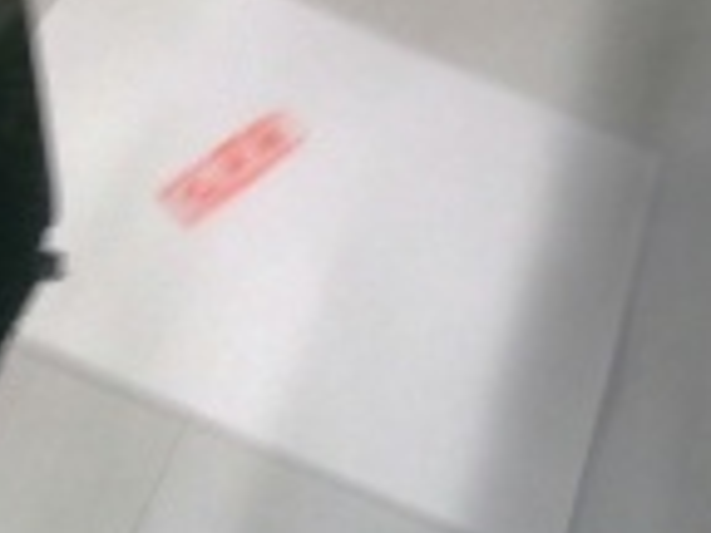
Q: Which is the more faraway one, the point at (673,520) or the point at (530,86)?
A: the point at (530,86)
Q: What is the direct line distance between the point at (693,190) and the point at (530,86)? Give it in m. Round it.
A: 0.05 meters
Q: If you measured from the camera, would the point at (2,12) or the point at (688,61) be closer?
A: the point at (2,12)
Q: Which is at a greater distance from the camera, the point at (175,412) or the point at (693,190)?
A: the point at (693,190)
